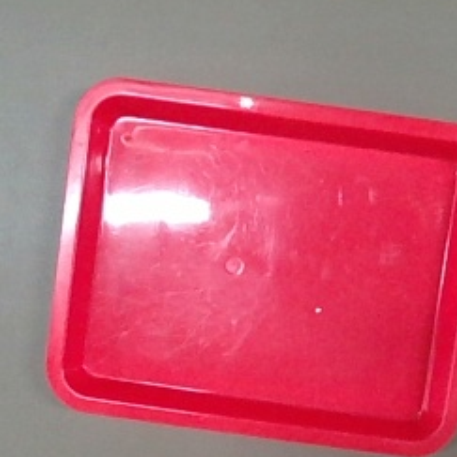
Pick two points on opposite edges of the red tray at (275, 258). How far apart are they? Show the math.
Real span ≈ 26.0 cm
Edge pixels: (247, 432), (292, 103)
Span in the image = √((292 - 247)² + (432 - 103)²) = 332 px
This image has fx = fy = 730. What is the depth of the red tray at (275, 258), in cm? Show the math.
Depth = focal length · real span / span in the image = 730 · 26.0 / 332 = 57.2 cm
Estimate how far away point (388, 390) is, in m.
0.61
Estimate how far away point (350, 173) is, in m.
0.59
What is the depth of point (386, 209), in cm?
59.4
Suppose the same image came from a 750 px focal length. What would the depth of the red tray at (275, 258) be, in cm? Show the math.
Depth = focal length · real span / span in the image = 750 · 26.0 / 332 = 58.7 cm
